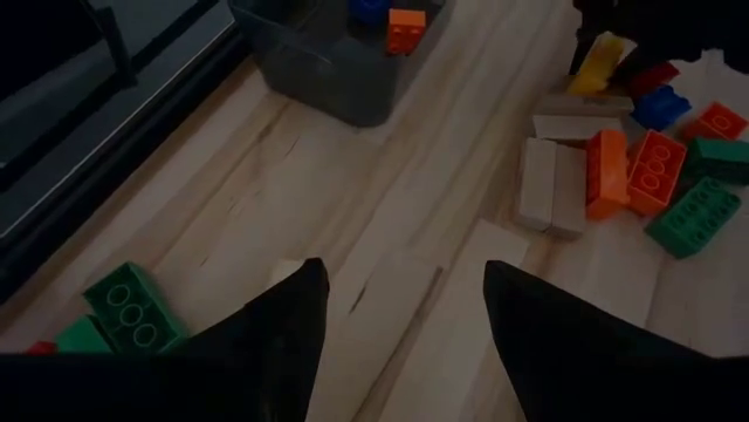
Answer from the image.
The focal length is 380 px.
claw tip to the green brick at pixel column 682, row 229 distance: 27.2 cm
fingertip approach distance the plain tan wooden block at pixel column 534, row 201: 17.7 cm
the plain tan wooden block at pixel column 534, row 201 side relative to gripper (left/right): right
